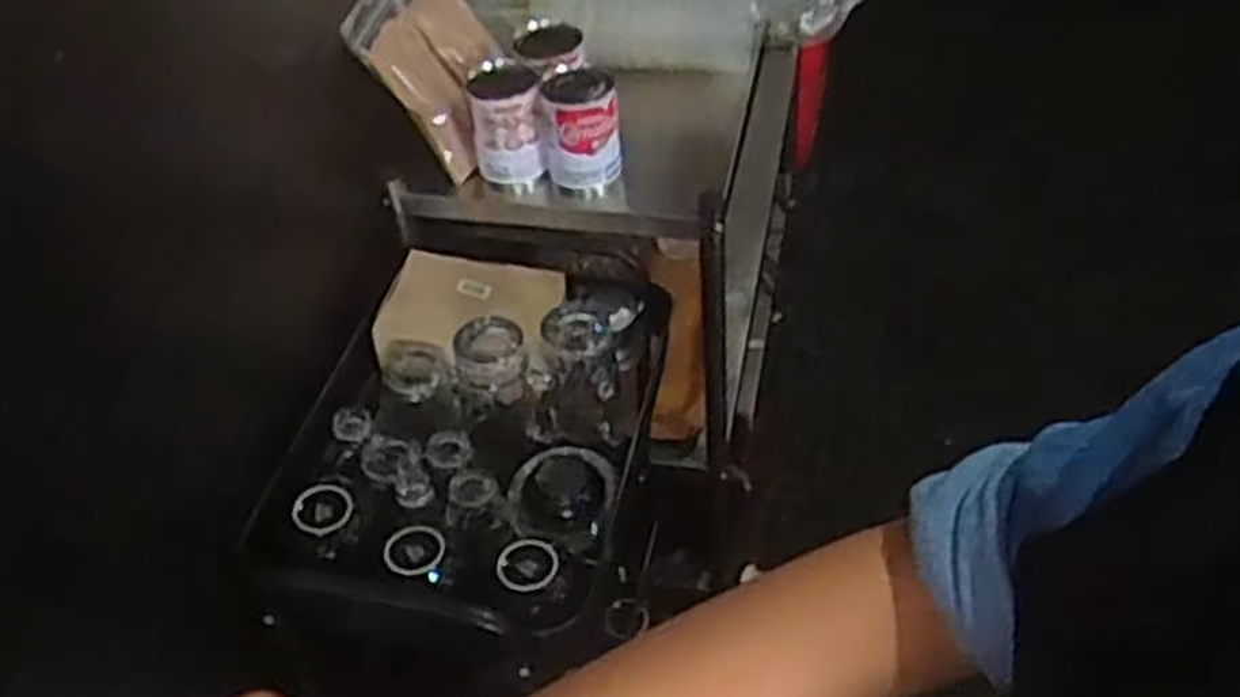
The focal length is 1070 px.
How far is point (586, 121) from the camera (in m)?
1.030
